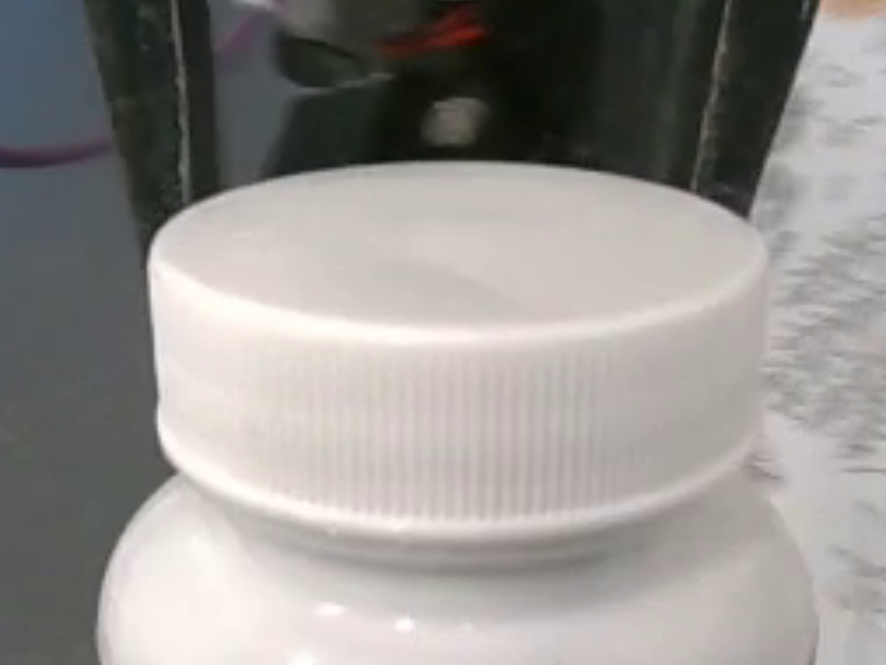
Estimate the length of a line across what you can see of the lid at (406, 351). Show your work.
Physical size ≈ 3.8 cm
Edge pixels: (155, 351), (761, 351)
Apparent size = 761 − 155 = 606 px
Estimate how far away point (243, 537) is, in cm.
8.9
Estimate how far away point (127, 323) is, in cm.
46.7
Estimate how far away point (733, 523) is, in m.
0.094
